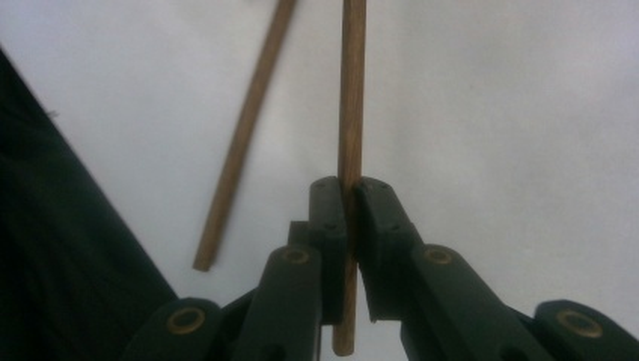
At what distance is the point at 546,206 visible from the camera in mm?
143

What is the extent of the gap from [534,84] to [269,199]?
0.123 metres

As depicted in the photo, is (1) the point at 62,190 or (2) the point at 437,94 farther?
(1) the point at 62,190

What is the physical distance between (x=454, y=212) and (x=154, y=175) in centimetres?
12.9

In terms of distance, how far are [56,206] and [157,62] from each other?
0.326 ft

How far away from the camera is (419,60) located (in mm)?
136

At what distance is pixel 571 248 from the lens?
0.145 meters

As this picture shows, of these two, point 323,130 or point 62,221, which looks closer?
point 323,130

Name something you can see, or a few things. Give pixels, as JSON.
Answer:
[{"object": "brown chopstick", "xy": [350, 91]}]

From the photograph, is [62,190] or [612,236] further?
[62,190]

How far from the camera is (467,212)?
143 millimetres

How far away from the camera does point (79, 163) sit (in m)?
0.136

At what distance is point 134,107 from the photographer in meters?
0.134

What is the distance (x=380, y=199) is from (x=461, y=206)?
0.073m

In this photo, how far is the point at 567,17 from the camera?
0.445 feet

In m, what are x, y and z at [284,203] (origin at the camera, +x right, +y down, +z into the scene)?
(-0.015, 0.010, 0.140)

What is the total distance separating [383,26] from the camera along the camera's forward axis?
134mm

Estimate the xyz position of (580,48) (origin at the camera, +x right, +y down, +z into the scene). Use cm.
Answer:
(11.0, -5.6, 13.7)
